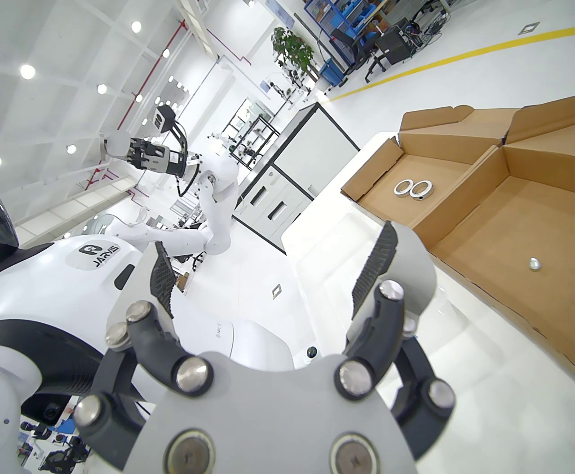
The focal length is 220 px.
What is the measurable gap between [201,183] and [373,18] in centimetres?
454.8

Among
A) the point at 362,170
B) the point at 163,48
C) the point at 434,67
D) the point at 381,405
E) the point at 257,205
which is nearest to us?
the point at 381,405

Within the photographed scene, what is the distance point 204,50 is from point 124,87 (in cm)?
208.6

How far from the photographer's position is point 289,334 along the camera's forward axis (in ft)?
5.22

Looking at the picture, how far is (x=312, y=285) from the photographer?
1.984ft

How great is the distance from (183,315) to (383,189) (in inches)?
23.76

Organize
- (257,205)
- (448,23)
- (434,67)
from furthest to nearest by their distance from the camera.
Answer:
(448,23) → (434,67) → (257,205)

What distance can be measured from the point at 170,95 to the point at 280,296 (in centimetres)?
596.8

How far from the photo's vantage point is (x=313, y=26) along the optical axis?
12.484ft

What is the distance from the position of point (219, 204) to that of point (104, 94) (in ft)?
18.88

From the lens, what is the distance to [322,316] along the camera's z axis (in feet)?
1.72

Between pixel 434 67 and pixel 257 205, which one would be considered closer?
pixel 257 205

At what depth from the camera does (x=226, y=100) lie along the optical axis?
550.6cm

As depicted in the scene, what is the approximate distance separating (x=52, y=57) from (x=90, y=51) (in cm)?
69.0

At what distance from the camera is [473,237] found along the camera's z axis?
0.35m

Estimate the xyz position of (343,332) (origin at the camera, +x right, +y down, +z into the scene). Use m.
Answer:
(0.138, 0.217, 0.447)

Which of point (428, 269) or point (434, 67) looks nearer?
point (428, 269)

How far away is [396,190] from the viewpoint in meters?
0.56

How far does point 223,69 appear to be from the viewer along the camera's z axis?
17.167 feet

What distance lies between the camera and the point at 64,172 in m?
4.72

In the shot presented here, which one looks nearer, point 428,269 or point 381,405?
point 381,405

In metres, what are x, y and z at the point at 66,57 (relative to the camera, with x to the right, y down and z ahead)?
(-3.361, -2.769, 3.114)

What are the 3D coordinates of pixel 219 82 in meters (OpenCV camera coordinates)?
(-1.463, -3.724, 5.335)
